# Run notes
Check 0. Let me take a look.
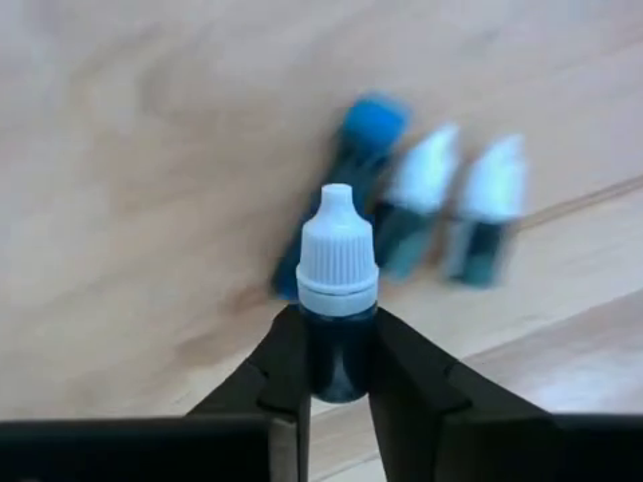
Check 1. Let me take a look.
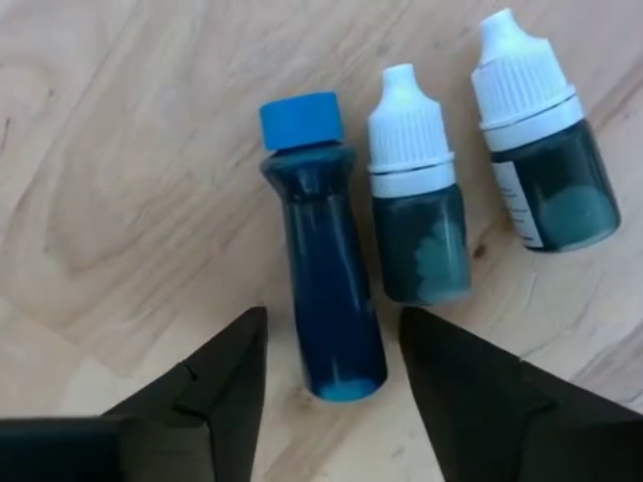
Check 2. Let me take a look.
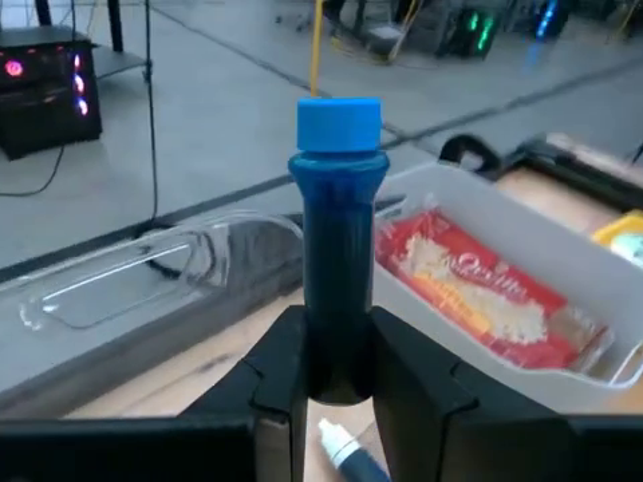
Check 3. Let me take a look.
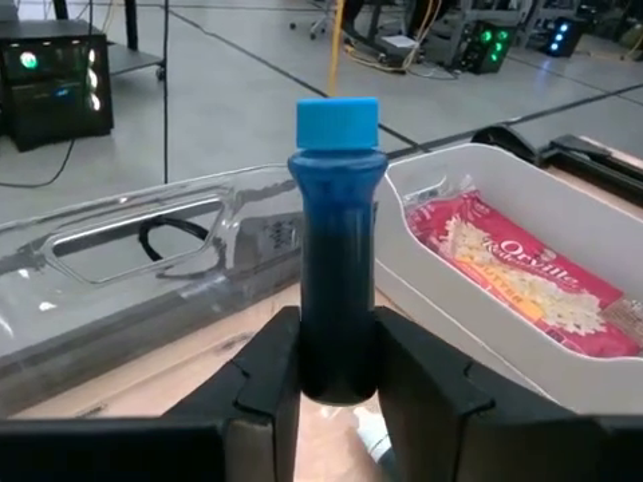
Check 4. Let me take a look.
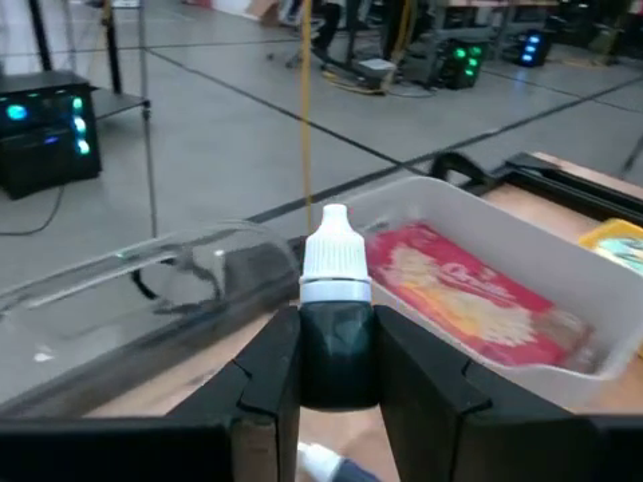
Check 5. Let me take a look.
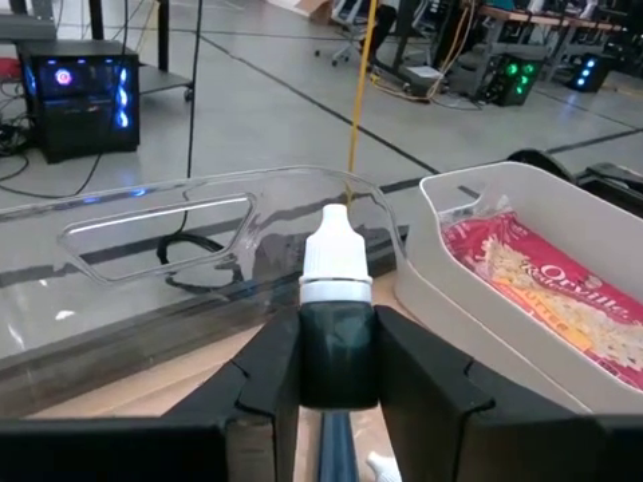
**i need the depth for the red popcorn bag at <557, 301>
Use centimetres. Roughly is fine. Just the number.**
26

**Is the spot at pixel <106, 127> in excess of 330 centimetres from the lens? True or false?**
False

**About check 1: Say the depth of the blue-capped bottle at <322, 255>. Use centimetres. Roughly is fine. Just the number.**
9

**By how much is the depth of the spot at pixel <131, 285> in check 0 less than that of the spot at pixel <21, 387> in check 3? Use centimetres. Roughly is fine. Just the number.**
5

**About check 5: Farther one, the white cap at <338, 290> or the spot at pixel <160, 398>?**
spot at pixel <160, 398>

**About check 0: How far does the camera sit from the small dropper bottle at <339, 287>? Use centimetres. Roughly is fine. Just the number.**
9

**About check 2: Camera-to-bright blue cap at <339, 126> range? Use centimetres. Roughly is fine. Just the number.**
8

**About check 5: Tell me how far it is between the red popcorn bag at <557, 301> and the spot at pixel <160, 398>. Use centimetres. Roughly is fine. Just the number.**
23

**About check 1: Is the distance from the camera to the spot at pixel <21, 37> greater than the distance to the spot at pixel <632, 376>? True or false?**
False

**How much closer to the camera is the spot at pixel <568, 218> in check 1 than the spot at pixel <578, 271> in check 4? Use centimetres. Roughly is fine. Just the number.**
23

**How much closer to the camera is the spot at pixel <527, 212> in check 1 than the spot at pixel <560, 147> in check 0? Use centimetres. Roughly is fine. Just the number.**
7

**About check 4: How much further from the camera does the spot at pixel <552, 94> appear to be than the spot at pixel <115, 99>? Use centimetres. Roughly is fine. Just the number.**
175

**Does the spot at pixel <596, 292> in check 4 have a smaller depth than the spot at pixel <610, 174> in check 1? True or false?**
False

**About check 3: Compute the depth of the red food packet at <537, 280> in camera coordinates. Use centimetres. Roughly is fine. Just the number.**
29

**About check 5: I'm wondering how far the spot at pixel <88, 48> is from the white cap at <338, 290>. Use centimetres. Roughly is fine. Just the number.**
237

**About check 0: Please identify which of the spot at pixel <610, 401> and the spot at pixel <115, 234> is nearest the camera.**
spot at pixel <115, 234>

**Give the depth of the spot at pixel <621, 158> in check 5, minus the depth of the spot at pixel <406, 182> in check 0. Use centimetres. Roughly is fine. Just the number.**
332

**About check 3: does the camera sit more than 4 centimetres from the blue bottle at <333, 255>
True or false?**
True

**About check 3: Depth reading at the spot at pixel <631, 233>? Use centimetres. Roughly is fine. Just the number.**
30

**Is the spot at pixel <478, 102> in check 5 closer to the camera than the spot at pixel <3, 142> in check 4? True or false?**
False

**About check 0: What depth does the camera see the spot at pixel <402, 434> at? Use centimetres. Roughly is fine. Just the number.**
7

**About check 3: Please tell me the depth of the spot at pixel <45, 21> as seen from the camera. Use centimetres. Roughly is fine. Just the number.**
194

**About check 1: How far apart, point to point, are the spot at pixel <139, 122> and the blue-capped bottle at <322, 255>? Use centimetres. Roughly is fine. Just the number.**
5

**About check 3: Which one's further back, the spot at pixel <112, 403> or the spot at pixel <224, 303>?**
spot at pixel <224, 303>

